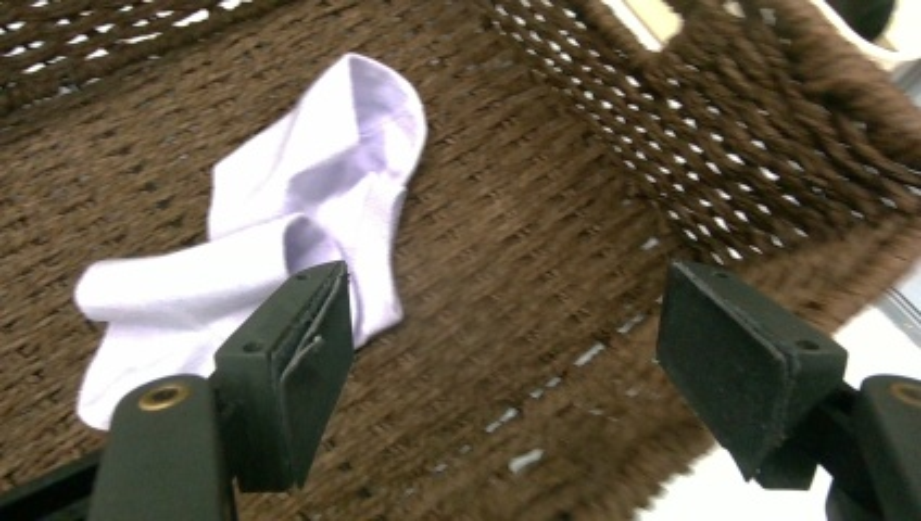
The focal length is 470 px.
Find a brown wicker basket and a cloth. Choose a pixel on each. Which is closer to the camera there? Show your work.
Brown wicker basket: pixel (720, 150), depth ≈ 17.6 cm
Cloth: pixel (311, 181), depth ≈ 19.7 cm
Comparison: 17.6 < 19.7
Closer: brown wicker basket
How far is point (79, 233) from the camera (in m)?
0.207
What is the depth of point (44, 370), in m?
0.191
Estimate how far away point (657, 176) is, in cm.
21.7
